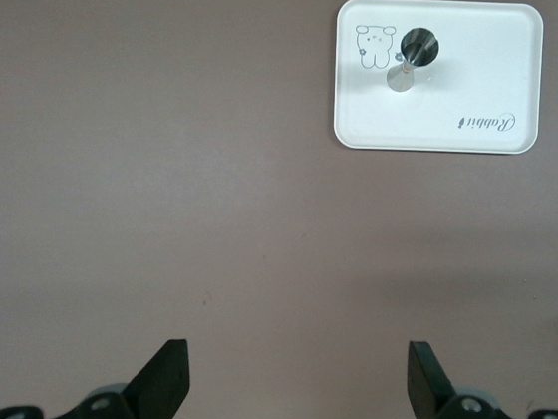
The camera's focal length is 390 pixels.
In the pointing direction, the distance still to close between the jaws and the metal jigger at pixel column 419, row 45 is 32.4 cm.
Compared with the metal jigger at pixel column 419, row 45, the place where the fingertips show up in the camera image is lower.
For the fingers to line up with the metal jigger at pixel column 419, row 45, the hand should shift 12.8 cm to the right.
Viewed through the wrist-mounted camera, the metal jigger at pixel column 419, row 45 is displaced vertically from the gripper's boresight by 24.6 cm up.
